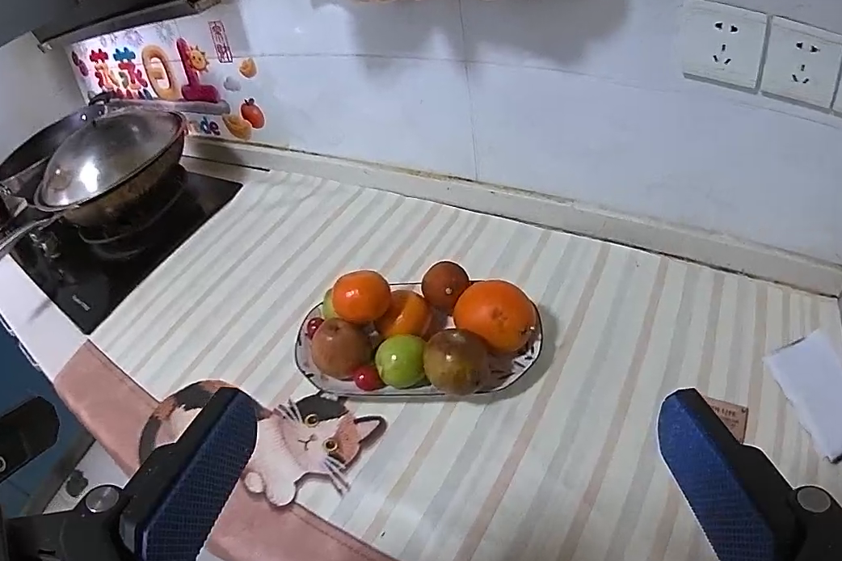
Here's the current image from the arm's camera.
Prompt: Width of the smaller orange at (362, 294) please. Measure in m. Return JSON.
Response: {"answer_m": 0.061}

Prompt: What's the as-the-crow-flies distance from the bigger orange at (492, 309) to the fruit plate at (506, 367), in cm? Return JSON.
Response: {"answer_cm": 7.3}

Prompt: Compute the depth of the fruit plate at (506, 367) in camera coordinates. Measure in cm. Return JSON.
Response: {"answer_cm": 52.4}

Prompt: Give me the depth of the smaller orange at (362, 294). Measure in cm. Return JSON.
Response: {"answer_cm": 50.4}

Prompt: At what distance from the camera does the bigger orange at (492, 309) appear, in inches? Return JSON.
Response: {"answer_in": 19.7}

